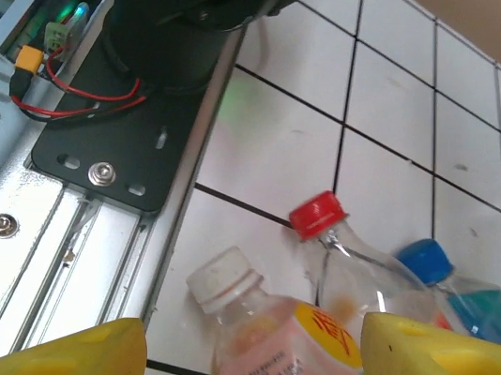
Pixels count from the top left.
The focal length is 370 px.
After a left-right flip of the image, is the blue-cap bottle seen at (455, 283) to the left or right of the pink bottle seen at (272, 373)?
left
If a hook dragged the blue-cap bottle seen at (455, 283) horizontally until it lined up with the picture's centre, would it move right or left?
left
If they were exactly equal in size, which would fill more of the frame: the pink bottle seen at (272, 373) or the blue-cap bottle seen at (455, 283)?
the pink bottle
